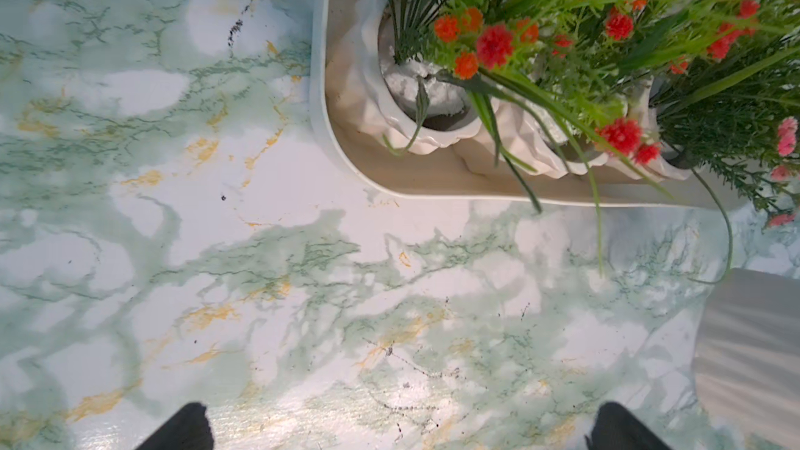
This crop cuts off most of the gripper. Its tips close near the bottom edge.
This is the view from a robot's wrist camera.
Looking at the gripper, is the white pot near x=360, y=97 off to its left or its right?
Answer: Left.
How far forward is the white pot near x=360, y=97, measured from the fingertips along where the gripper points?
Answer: Approx. 14.4 cm.
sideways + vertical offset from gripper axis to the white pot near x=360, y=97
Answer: 1.7 cm left; 3.5 cm up.
